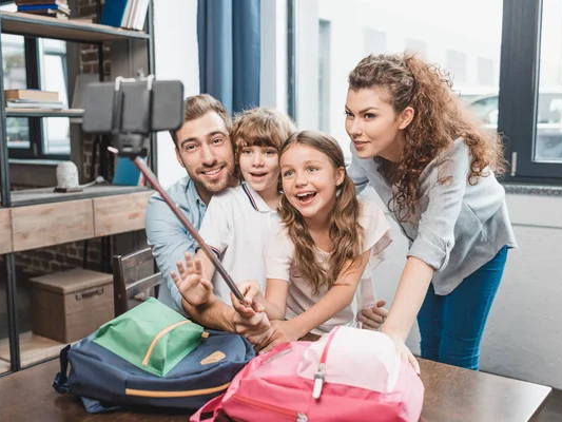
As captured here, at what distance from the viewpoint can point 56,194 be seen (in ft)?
9.34

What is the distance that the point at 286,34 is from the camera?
11.2 ft

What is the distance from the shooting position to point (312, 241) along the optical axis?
1.44m

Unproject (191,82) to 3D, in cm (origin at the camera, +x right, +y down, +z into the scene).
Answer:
(-49, -70, 335)

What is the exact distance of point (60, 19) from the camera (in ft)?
9.03

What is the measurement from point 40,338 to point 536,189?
238 cm

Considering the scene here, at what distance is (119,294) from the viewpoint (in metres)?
1.54

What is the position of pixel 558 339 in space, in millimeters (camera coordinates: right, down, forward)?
(1166, 539, 2575)

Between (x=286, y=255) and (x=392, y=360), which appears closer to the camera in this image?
(x=392, y=360)

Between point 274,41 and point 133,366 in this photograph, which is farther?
point 274,41

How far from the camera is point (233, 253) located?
1.52 metres

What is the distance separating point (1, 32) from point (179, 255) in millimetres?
1789

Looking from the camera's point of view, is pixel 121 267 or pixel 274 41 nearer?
pixel 121 267

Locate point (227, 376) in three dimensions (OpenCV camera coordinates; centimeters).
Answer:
(-9, 27, 100)

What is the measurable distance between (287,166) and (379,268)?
64.4 inches

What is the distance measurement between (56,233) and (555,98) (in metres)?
2.28

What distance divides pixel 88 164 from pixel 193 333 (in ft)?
9.33

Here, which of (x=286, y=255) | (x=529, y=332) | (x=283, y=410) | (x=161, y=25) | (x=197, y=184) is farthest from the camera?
(x=161, y=25)

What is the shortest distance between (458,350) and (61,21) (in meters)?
2.16

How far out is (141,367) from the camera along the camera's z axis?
1.00 metres

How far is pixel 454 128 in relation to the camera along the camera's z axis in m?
1.56

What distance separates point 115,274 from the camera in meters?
1.55

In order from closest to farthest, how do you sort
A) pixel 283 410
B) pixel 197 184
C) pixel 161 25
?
pixel 283 410, pixel 197 184, pixel 161 25
